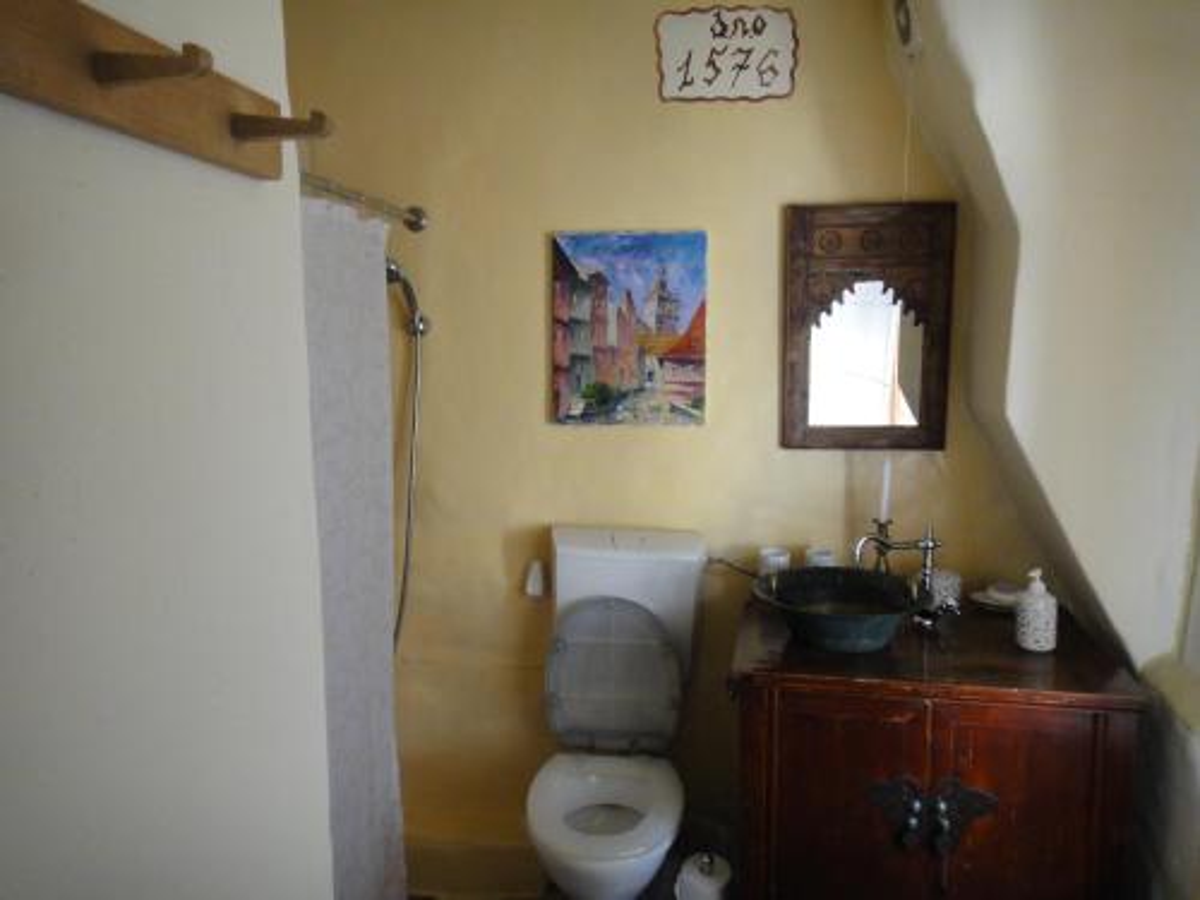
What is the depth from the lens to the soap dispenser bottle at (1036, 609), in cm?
188.8
